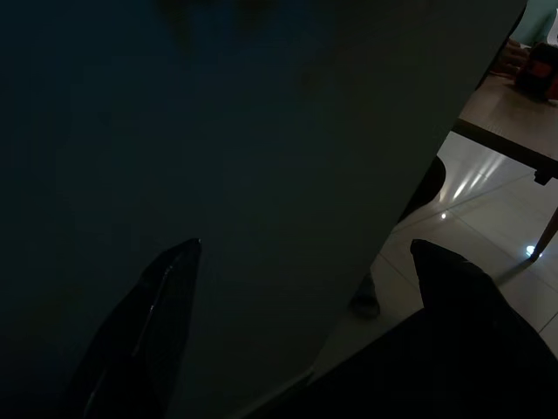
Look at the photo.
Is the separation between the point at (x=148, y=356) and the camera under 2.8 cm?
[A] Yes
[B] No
[B] No
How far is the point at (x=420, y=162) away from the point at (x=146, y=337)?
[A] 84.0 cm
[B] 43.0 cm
[B] 43.0 cm
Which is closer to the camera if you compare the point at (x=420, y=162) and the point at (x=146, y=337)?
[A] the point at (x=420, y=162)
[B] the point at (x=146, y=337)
[B] the point at (x=146, y=337)
